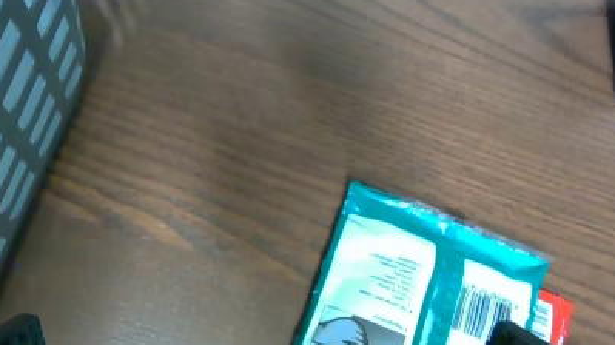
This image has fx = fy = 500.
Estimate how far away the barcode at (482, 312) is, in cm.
31.1
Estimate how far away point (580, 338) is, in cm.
32.5
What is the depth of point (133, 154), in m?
0.324
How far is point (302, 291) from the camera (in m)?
0.312
